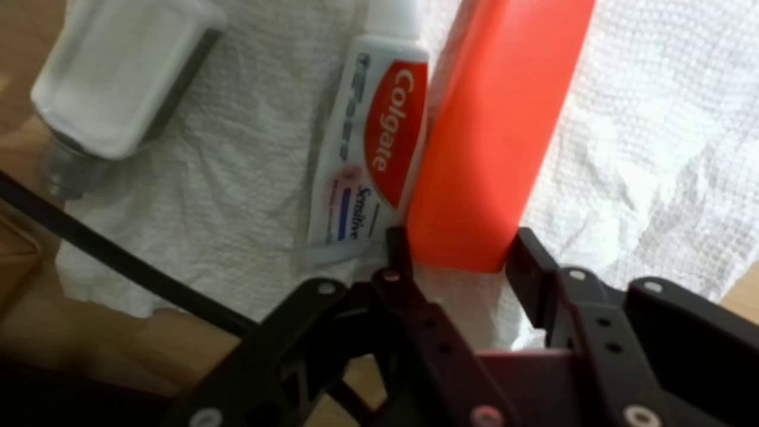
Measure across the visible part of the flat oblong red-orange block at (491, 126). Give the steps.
Actual size ~ 3.9 cm
Opposite edges: (441, 109), (547, 145)
Size in the image = sqrt((547 - 441)**2 + (145 - 109)**2) = 112 px
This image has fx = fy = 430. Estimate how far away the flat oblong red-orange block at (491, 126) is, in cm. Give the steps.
Distance from the camera = focal length * actual size / size in the image = 430 * 3.9 / 112 = 15.0 cm
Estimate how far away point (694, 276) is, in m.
0.17
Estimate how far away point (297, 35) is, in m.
0.14
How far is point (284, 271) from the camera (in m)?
0.17
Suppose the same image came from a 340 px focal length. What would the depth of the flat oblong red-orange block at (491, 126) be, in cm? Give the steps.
Distance from the camera = focal length * actual size / size in the image = 340 * 3.9 / 112 = 11.8 cm
